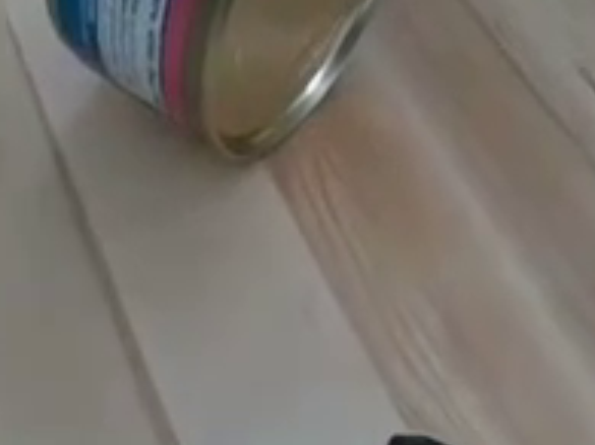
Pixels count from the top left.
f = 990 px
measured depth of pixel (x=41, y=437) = 17.5 centimeters
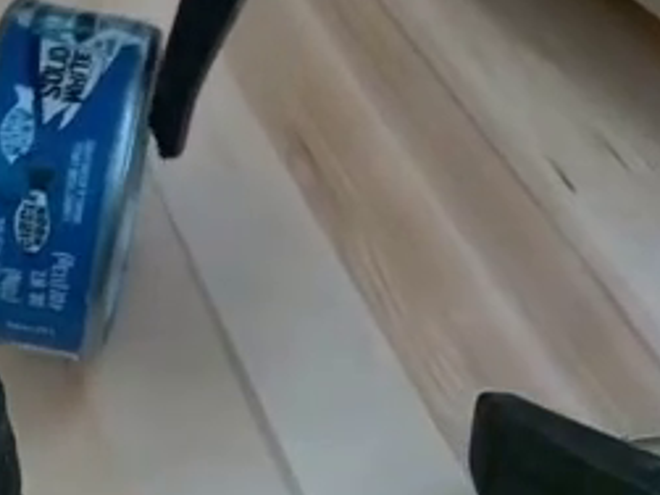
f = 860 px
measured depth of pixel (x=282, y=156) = 28.8 centimeters
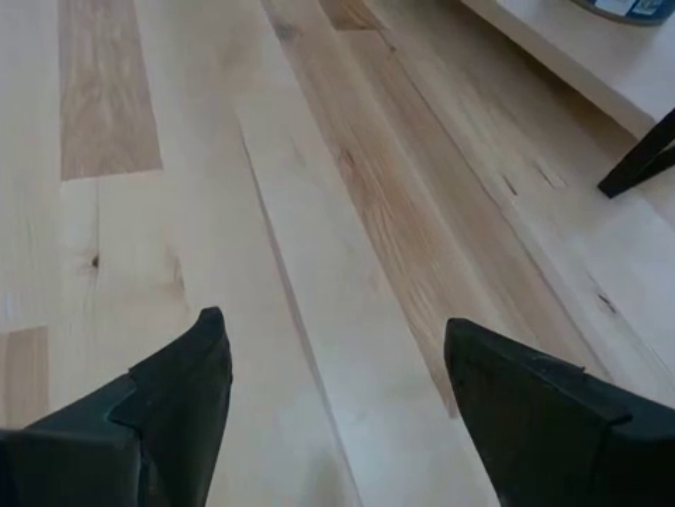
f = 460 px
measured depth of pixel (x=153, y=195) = 20.7 centimeters
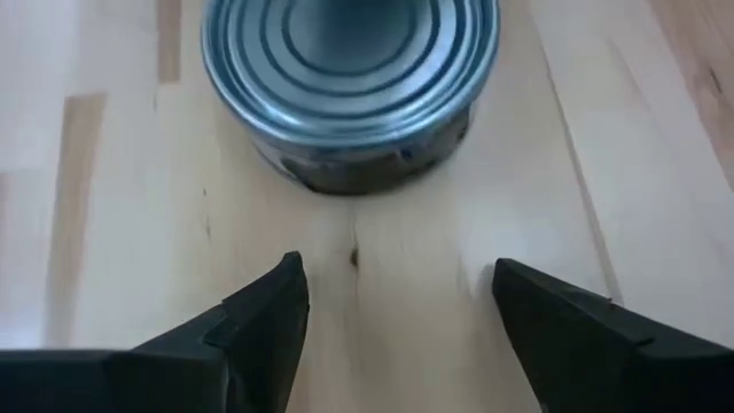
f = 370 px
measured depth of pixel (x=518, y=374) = 10.4 centimeters
